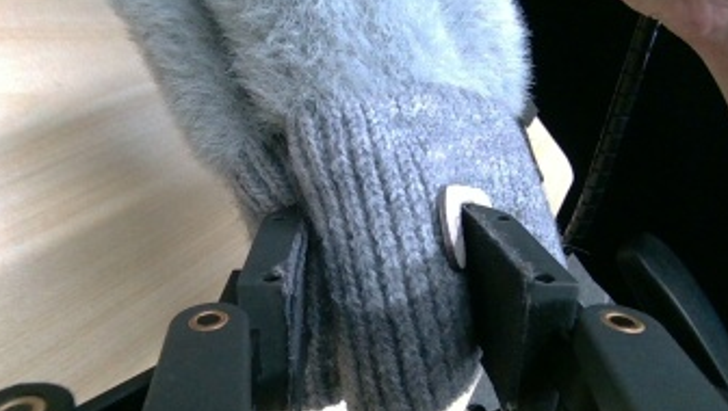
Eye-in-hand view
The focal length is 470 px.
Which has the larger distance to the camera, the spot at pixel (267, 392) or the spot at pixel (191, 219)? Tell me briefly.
The spot at pixel (191, 219).
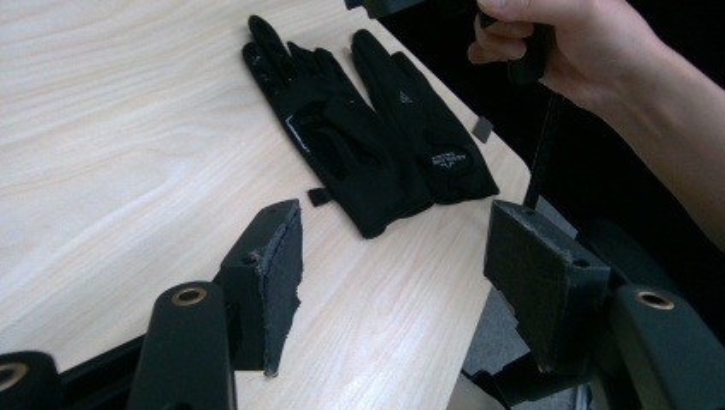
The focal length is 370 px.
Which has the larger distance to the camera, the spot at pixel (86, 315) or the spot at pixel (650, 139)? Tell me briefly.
The spot at pixel (650, 139).
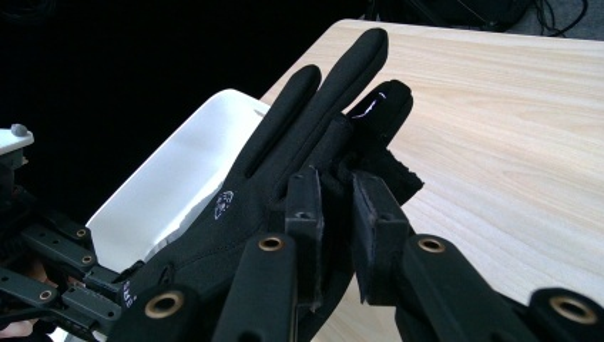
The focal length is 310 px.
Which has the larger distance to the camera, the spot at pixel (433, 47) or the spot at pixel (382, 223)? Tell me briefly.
The spot at pixel (433, 47).
